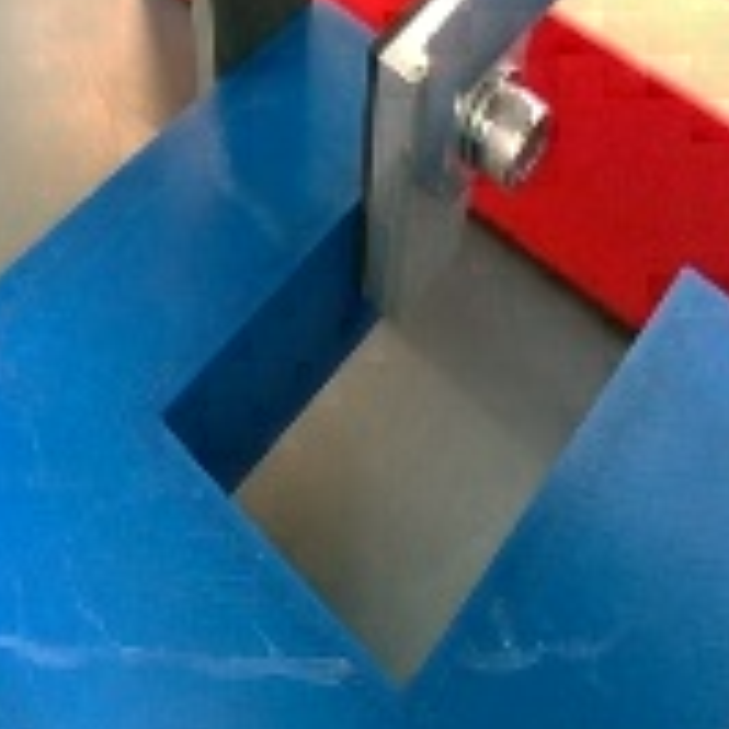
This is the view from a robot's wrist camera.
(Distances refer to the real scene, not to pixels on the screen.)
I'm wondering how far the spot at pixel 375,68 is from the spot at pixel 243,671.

2.5 inches

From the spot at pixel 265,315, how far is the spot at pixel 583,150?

3.9 inches

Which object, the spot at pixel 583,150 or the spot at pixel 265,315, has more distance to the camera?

the spot at pixel 583,150

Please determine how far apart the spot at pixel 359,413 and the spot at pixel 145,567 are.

4.0 inches

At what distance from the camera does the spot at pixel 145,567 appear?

4.0 inches

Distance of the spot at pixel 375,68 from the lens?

4.6 inches

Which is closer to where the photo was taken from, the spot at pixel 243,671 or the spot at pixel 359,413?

the spot at pixel 243,671

